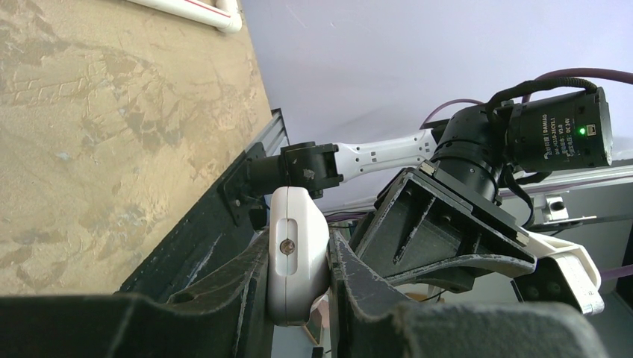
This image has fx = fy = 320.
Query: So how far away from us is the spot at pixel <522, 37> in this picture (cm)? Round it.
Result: Maybe 67 cm.
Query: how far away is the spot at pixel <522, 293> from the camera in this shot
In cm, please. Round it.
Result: 24 cm.
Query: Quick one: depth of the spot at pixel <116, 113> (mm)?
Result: Maybe 281 mm.
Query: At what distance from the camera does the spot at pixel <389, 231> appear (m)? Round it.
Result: The spot at pixel <389, 231> sits about 0.20 m away.
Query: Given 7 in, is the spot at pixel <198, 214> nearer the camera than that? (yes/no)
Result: no
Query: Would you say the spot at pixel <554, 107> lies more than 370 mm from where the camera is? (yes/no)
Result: no
